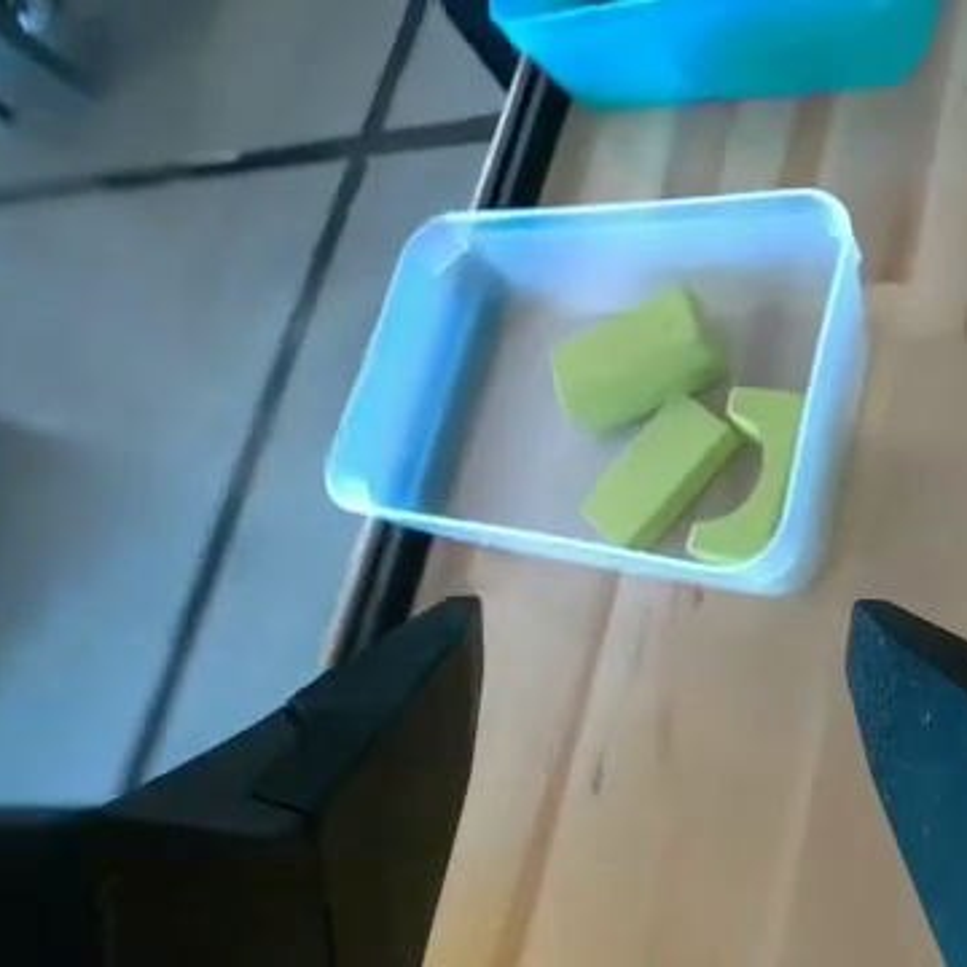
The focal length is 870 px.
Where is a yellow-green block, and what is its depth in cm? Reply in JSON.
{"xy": [659, 474], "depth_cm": 32.2}
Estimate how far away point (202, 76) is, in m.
2.442
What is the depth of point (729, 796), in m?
0.290
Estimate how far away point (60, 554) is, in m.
1.949
